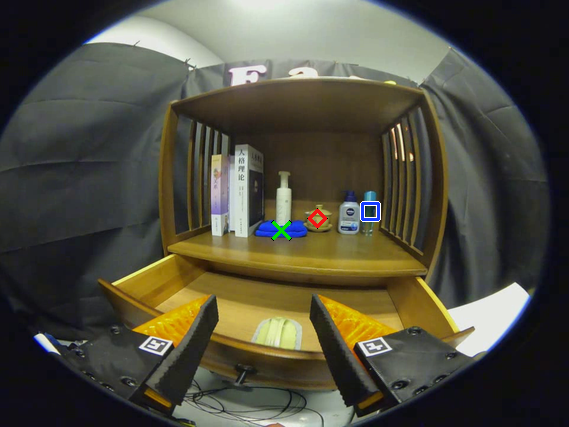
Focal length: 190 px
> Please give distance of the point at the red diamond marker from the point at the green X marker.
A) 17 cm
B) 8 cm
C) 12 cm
C)
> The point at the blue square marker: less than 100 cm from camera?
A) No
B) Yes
B)
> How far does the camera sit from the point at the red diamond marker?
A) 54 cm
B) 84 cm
A)
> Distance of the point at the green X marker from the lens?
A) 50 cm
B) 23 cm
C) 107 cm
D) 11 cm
A)
